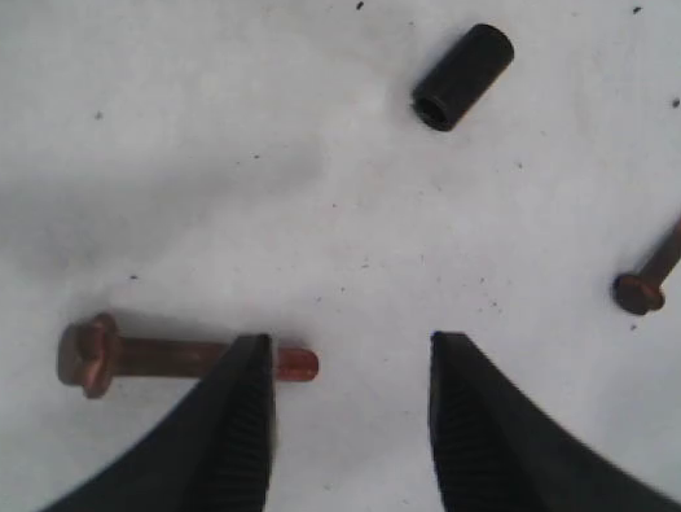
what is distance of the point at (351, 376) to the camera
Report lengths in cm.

It's about 21.7 centimetres away.

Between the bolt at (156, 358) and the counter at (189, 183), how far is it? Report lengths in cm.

Roughly 4.7 centimetres in a straight line.

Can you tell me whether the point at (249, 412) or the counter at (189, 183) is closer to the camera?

The point at (249, 412) is closer to the camera.

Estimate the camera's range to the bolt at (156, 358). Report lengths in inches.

It's 6.7 inches away.

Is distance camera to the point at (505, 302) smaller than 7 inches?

No

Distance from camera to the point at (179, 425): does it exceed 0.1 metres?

No

